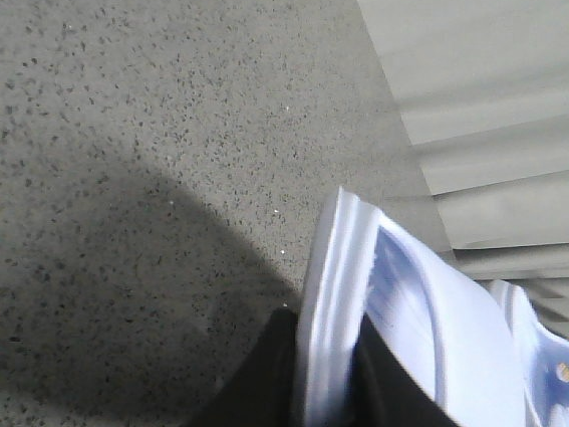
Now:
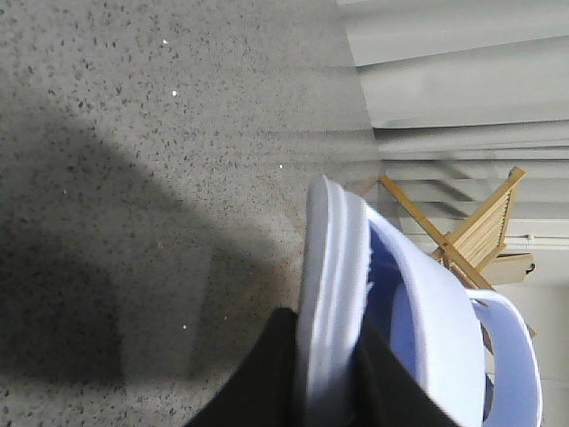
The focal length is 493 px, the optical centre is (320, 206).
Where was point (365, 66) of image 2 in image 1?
[441, 194]
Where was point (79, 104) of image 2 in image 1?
[213, 271]
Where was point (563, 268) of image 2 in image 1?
out of view
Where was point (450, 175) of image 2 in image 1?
[540, 294]
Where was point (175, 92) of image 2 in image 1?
[281, 248]
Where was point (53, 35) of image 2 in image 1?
[198, 221]
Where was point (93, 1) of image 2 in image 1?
[226, 189]
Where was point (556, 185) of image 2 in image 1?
out of view
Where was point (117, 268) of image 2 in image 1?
hidden
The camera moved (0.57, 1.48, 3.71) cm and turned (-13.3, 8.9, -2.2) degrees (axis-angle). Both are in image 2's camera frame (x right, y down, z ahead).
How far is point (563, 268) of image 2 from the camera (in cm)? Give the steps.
In image 1: out of view, so can't triangulate
Depth by eye ≈ 164.3 cm
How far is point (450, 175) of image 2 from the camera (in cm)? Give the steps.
In image 1: (540, 294)
Lens distortion: small
Corrected for the turn = (540, 294) rotated by (13.3, -8.9, 2.2) degrees = (450, 183)
Shift in y = 183 - 175 = 8 px, too small to triangulate
Depth by eye ≈ 116.0 cm
